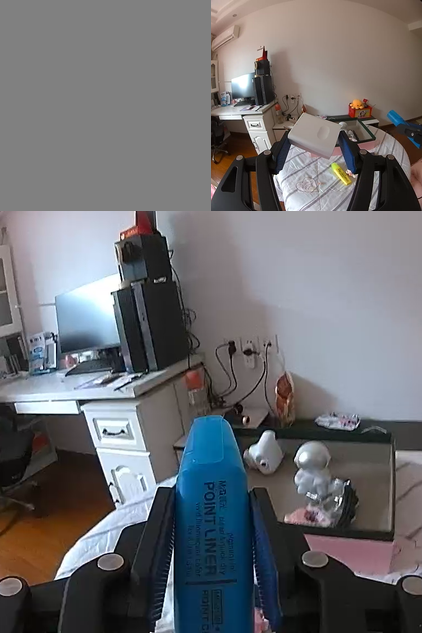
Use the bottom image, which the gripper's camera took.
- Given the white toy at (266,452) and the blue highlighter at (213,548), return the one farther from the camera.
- It would be the white toy.
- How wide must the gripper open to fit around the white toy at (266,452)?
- Just about 2.2 in.
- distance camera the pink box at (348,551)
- 11.6 in, roughly.
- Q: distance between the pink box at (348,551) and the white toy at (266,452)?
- Just about 9.0 in.
